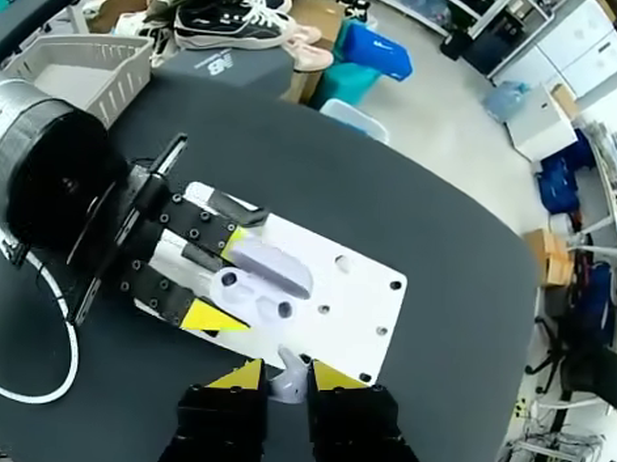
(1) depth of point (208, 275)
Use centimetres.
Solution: It's about 28 cm away.
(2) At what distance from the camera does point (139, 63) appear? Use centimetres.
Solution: It's about 29 cm away.
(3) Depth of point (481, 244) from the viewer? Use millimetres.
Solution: 420 mm or so.
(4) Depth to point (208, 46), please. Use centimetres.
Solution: About 52 cm from the camera.
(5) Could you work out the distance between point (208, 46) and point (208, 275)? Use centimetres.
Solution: Around 57 cm.
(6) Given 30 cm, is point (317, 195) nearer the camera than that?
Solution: No.
